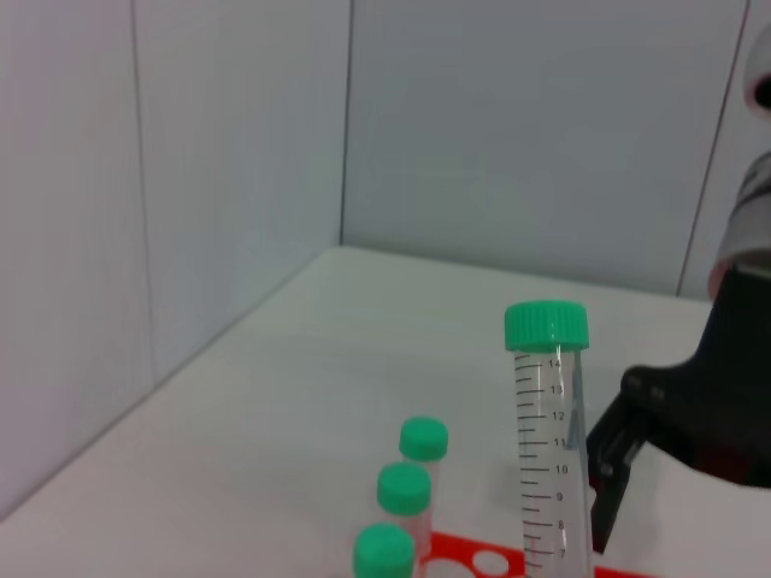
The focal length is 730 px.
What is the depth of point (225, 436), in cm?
49.6
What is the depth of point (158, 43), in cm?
46.5
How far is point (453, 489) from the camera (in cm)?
46.2
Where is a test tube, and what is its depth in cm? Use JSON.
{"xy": [402, 482], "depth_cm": 28.0}
